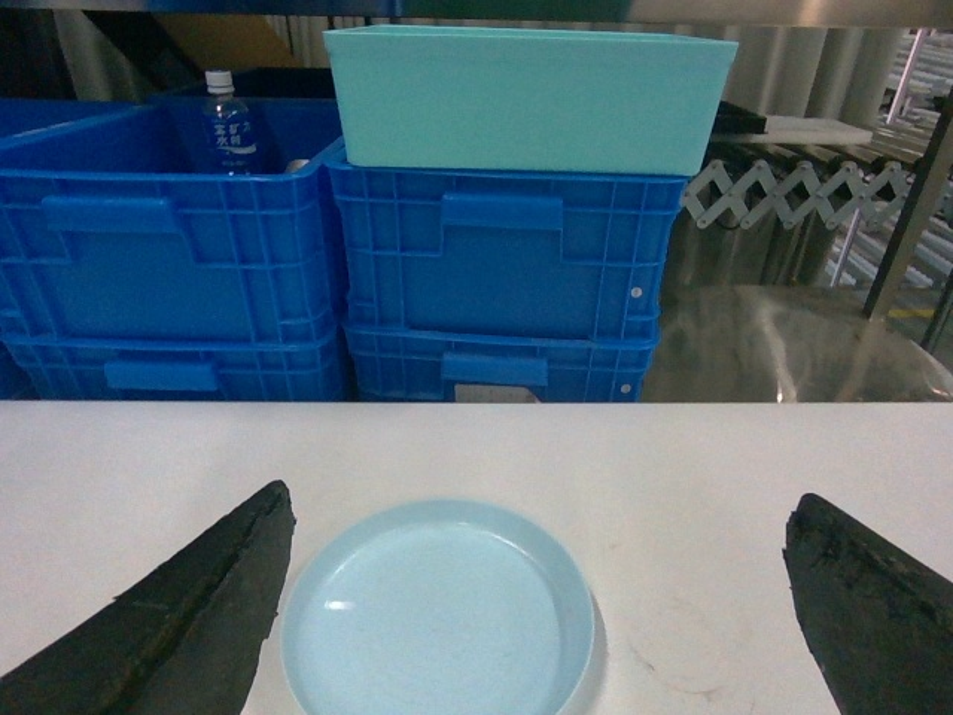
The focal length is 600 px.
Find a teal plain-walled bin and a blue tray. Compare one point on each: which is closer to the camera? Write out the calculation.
Teal plain-walled bin: pixel (529, 97), depth ~ 46.3 cm
Blue tray: pixel (440, 611), depth ~ 37.1 cm
Depths: 37.1 < 46.3
Closer: blue tray
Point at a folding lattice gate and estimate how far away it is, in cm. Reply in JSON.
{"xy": [789, 185], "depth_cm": 137.0}
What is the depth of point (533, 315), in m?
0.571
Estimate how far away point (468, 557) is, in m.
0.408
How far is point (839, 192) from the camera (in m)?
1.411
